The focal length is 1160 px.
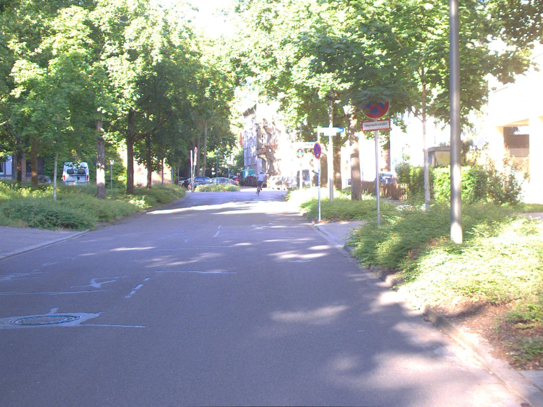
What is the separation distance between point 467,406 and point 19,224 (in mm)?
27744

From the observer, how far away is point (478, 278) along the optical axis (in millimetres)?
13039

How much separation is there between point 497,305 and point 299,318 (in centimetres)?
217

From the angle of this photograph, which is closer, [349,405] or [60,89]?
[349,405]

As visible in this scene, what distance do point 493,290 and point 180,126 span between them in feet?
195

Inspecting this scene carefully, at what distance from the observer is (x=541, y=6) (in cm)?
1727

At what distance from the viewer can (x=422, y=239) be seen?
17.7 m

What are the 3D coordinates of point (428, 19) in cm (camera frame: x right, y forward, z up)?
(315, 2329, 367)

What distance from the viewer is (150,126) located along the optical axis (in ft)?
198

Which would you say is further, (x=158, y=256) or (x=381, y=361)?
(x=158, y=256)

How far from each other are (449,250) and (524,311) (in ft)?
12.0

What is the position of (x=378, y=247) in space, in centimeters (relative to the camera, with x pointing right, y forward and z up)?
(182, 1979, -74)

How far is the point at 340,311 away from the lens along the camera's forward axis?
13190 millimetres

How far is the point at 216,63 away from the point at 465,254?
146ft

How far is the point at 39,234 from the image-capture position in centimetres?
3089

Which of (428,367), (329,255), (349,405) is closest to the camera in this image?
(349,405)

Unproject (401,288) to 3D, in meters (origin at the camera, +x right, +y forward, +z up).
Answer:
(1.71, 15.29, -1.12)

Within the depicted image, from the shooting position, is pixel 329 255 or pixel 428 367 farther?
pixel 329 255

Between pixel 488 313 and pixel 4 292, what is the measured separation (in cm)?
740

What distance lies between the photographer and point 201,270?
18.8 meters

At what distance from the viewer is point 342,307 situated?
13.7m

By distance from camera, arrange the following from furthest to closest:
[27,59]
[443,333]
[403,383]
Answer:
[27,59] > [443,333] > [403,383]

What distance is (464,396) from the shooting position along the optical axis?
27.3 ft
